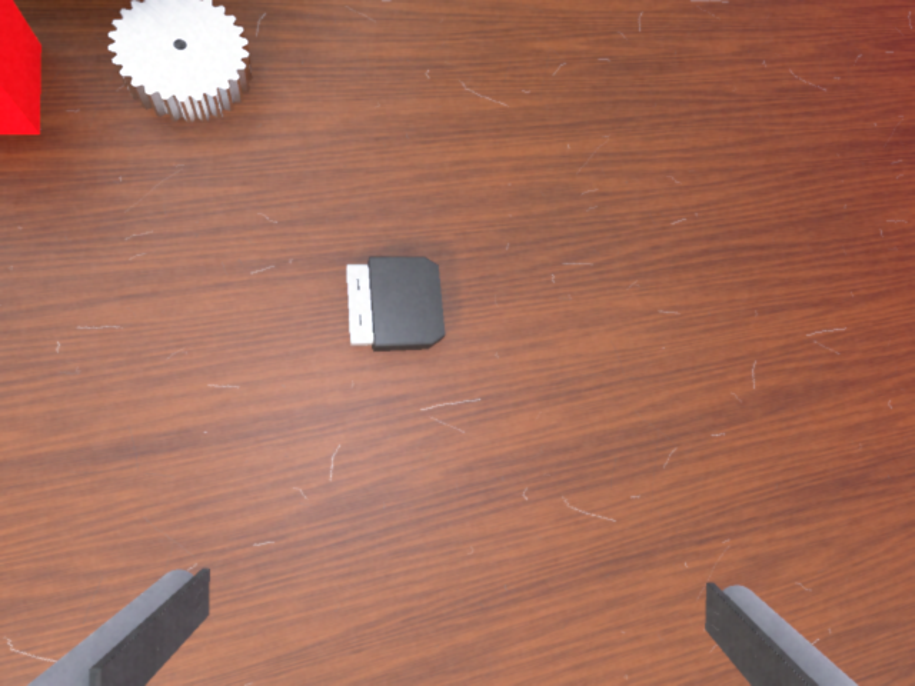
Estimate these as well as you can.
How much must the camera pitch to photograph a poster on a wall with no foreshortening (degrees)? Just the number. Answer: 71
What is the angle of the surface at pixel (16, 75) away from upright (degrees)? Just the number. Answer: 0
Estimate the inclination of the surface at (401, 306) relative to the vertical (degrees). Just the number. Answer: 90
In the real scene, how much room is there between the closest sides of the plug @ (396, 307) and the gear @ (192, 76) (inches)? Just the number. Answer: 3.4
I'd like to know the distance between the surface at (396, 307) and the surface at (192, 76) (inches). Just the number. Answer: 5.0
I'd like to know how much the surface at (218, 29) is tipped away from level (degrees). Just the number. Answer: 0
